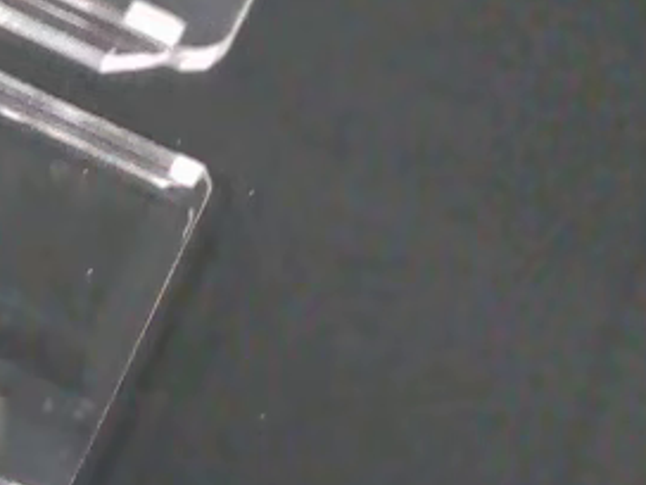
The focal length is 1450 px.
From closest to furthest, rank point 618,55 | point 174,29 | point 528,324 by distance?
point 174,29 → point 528,324 → point 618,55

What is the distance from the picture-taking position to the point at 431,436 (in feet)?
1.15

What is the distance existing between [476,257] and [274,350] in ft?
0.20

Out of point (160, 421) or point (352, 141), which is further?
point (352, 141)

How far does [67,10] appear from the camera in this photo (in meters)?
0.16

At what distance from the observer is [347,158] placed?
375 millimetres

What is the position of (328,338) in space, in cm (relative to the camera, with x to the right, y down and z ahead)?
(0.1, 2.3, 35.4)

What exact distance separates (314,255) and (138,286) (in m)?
0.04

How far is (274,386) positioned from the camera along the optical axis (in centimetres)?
34.5

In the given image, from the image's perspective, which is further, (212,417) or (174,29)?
(212,417)

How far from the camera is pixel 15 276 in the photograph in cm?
33.8

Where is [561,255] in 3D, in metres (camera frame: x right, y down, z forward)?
(0.061, 0.003, 0.379)

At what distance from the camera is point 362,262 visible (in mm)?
364

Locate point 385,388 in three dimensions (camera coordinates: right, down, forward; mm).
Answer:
(15, 35, 352)

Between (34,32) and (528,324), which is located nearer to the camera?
(34,32)

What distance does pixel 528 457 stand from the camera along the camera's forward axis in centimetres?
35.5

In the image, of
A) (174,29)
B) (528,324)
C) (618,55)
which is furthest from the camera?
(618,55)

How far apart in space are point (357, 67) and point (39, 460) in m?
0.14

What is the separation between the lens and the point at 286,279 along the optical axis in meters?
0.36

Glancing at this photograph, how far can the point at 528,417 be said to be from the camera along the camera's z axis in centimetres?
35.9

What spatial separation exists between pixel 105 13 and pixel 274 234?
203mm

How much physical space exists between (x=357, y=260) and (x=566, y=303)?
0.06 metres
